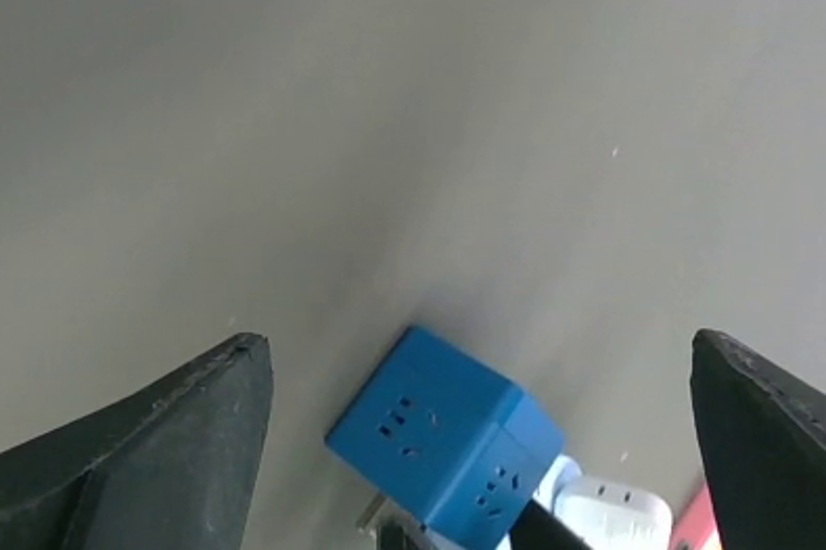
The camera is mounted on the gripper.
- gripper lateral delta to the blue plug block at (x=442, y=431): Left by 0.5 inches.
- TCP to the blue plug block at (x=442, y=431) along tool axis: 2.2 inches.
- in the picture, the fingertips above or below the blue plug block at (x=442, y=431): Above.
